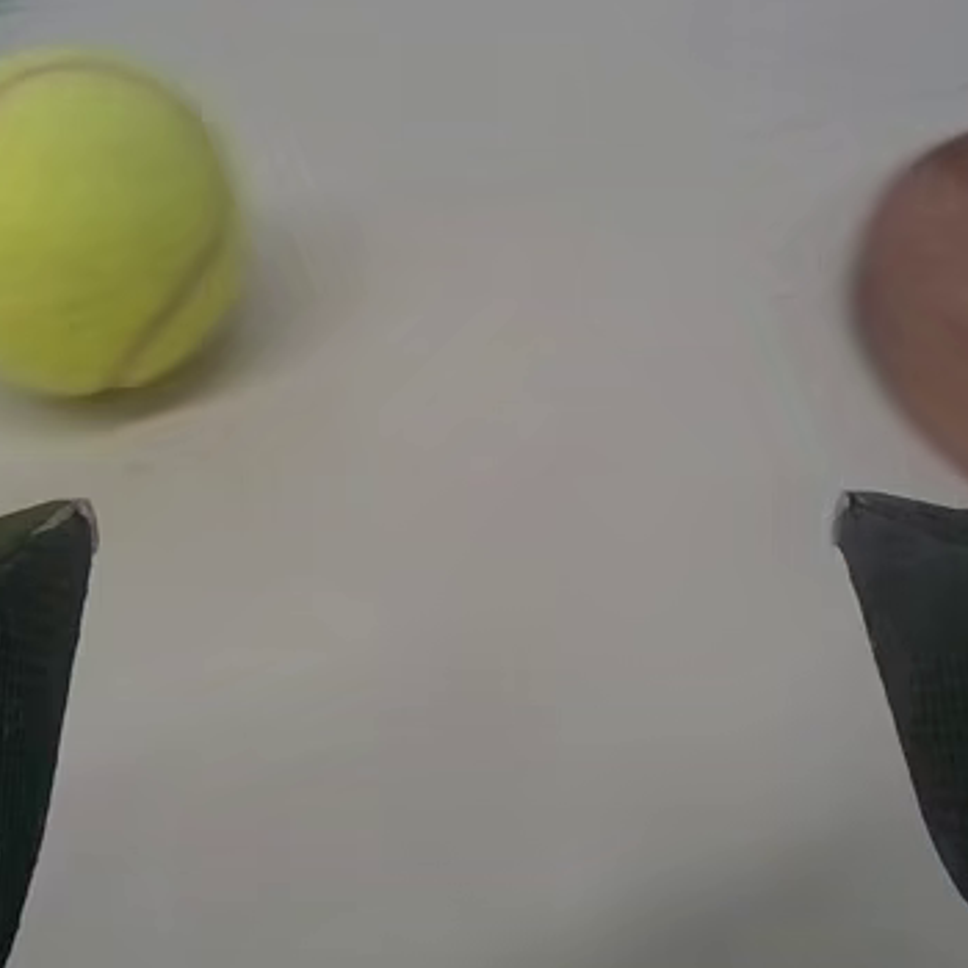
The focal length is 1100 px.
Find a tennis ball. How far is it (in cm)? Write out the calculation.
Location: (70, 219)
Edge pixels: (30, 54), (110, 390)
Apparent span = √((110 - 30)² + (390 - 54)²) = 345 px
Real span ≈ 6.1 cm
Distance from the camera = focal length × real span / apparent span = 1100 × 6.1 / 345 = 19.4 cm
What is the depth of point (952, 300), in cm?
19.8
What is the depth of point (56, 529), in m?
0.094
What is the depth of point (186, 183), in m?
0.192
